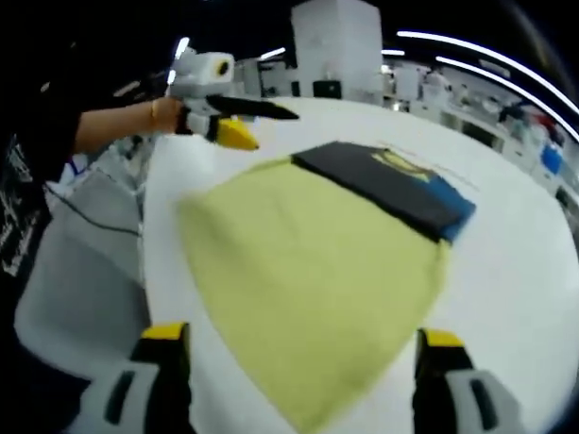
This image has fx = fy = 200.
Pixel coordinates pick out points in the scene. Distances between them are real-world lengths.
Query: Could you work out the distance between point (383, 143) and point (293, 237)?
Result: Roughly 38.4 cm.
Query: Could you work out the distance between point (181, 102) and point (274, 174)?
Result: Roughly 20.5 cm.
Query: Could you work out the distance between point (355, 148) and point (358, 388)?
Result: Roughly 43.4 cm.
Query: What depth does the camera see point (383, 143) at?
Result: Roughly 44.3 cm.
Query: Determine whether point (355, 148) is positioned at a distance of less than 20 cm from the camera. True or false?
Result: False.
